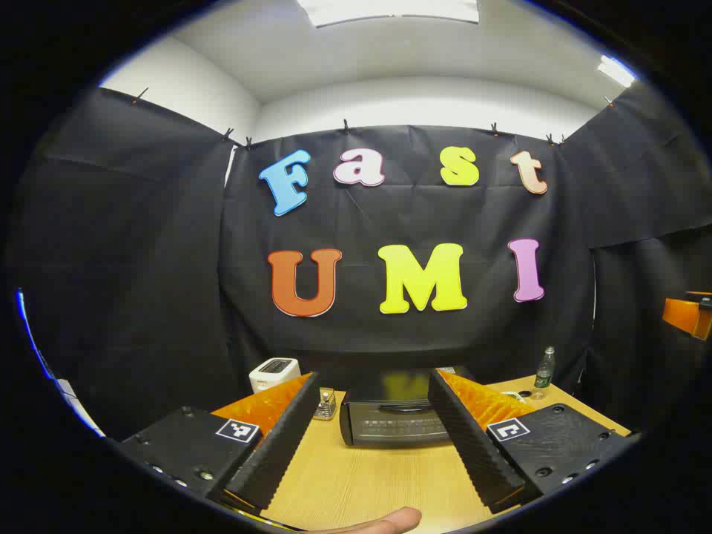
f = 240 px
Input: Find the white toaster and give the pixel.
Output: (274, 373)
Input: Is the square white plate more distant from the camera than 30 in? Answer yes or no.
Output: Square white plate not visible.
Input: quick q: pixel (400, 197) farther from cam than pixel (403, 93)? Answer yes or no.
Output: No.
